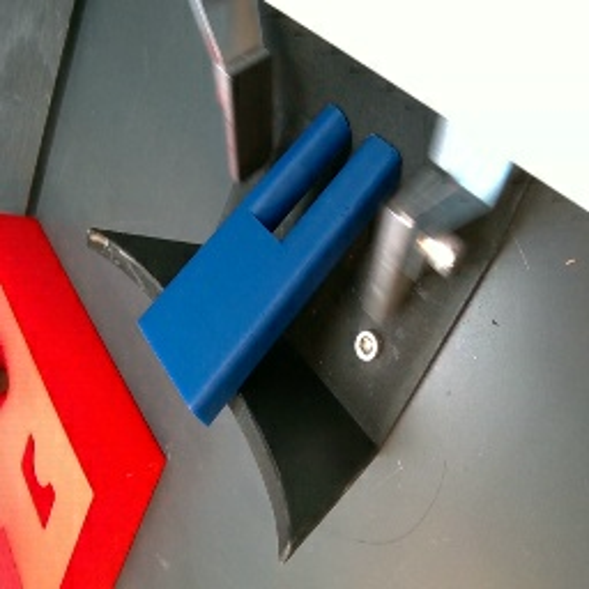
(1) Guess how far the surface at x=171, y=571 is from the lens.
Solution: 23 cm.
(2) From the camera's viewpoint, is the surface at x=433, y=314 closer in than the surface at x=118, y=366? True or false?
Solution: True.
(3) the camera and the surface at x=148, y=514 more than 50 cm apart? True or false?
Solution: False.
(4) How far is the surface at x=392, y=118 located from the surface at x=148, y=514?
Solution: 24 cm.
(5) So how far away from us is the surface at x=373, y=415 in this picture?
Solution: 15 cm.
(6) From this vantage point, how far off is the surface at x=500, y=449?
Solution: 13 cm.
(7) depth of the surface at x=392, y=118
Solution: 13 cm.
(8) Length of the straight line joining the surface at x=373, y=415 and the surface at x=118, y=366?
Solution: 19 cm.
